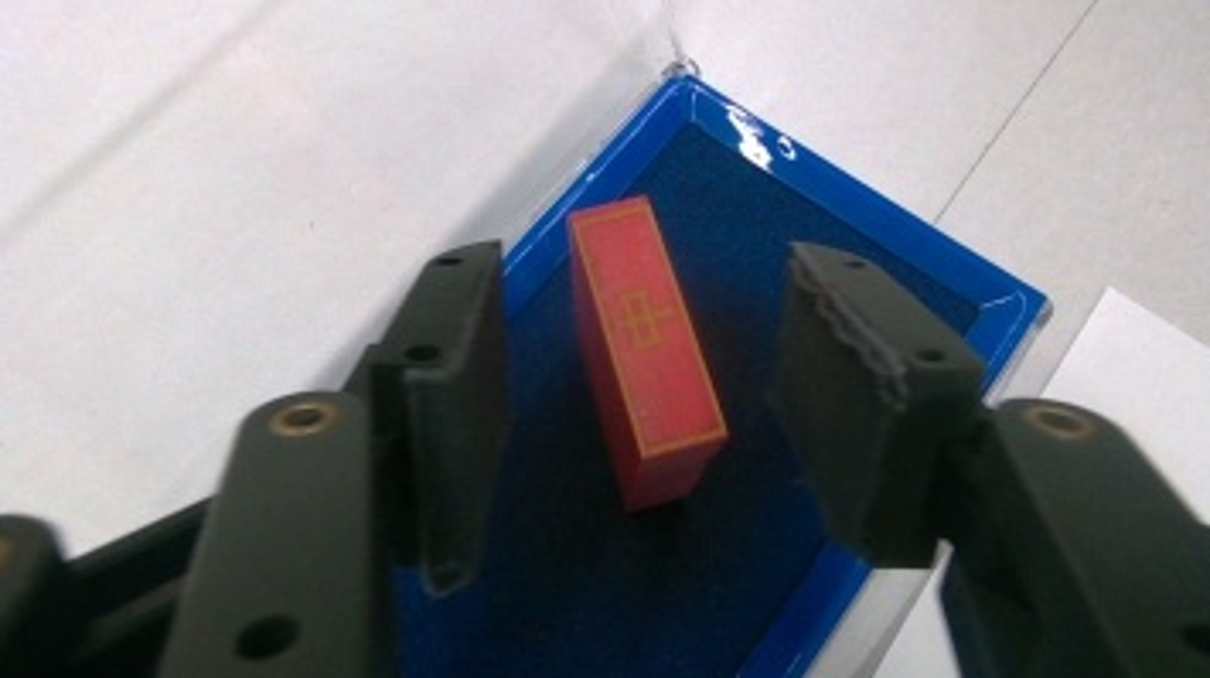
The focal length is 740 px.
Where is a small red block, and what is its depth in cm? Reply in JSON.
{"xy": [666, 430], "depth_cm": 9.3}
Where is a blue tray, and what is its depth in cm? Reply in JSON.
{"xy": [611, 666], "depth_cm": 11.4}
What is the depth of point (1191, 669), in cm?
4.5
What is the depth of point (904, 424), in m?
0.071
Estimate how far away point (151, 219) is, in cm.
15.8
